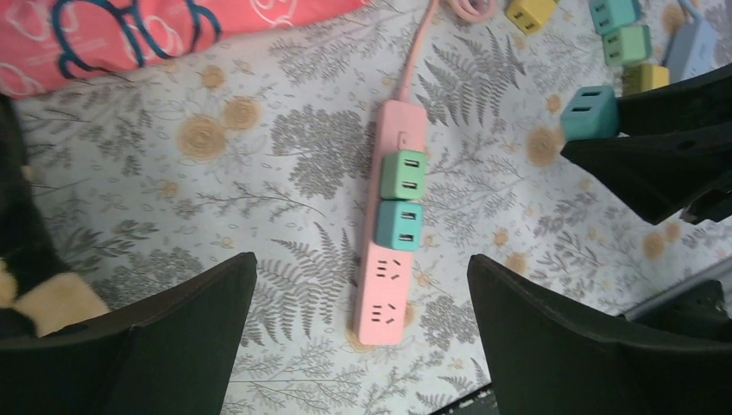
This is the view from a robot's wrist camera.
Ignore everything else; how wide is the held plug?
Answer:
1.6 inches
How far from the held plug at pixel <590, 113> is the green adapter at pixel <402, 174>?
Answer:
5.5 inches
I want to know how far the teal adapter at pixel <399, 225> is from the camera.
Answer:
11.8 inches
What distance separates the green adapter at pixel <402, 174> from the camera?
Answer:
11.9 inches
